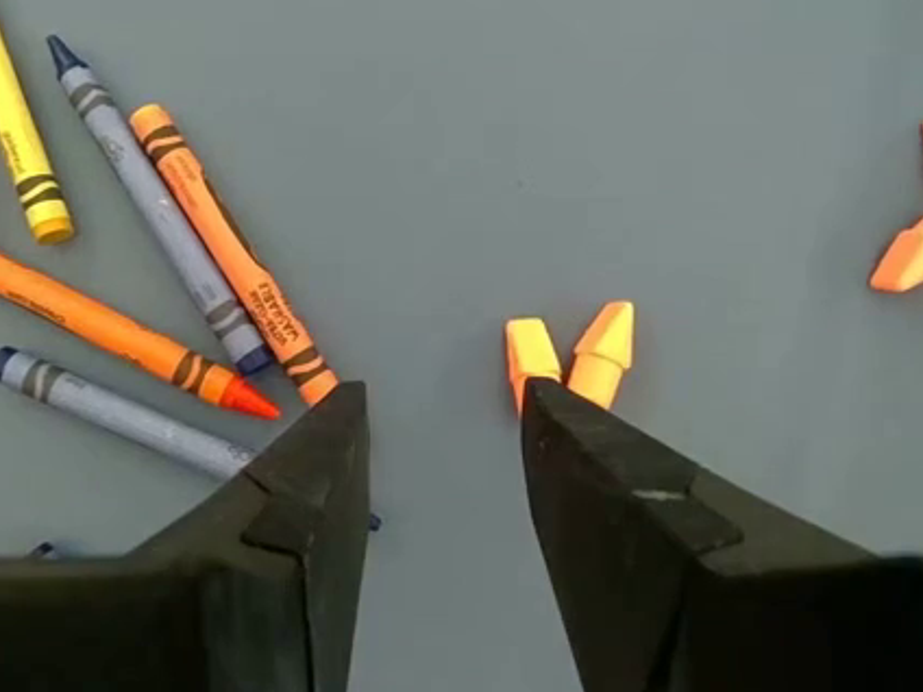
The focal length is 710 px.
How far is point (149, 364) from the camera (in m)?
0.15
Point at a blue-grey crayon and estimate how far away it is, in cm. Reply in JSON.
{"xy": [90, 99], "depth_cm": 16.5}
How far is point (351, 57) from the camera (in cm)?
17.1
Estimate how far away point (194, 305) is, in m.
0.16
